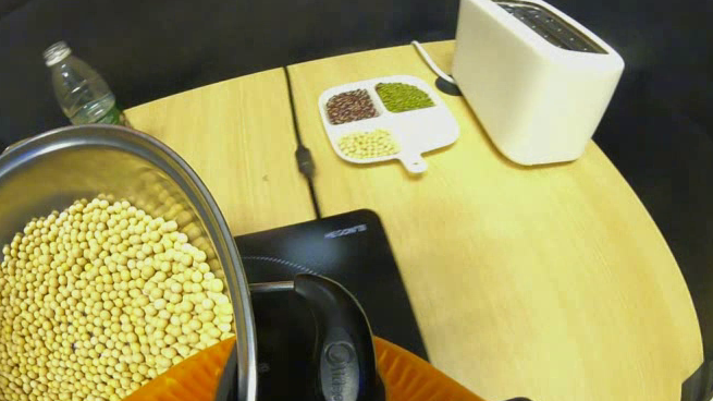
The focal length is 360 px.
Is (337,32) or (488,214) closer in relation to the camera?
(488,214)

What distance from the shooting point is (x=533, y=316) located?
27.3 cm

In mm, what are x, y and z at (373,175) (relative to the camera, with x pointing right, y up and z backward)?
(20, 30, -379)

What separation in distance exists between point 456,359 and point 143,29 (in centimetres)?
59.8

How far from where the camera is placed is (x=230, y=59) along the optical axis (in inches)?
18.86

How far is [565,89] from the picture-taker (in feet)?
0.864

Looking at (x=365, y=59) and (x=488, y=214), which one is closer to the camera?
(x=488, y=214)

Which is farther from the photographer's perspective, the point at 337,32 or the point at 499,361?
the point at 337,32

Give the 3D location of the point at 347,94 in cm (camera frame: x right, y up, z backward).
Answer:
(-0.8, 16.1, -44.7)

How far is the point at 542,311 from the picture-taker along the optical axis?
0.904 ft

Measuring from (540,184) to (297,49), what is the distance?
0.414 m

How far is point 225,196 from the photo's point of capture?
375mm

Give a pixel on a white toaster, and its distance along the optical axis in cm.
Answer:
(533, 74), 28.6 cm

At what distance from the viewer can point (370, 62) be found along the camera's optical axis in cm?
51.4

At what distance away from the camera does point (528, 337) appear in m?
0.263

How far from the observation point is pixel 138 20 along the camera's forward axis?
1.194 feet

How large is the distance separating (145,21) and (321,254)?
1.452 feet

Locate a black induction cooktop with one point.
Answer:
[342, 253]

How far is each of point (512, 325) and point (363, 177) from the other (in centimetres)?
23.1
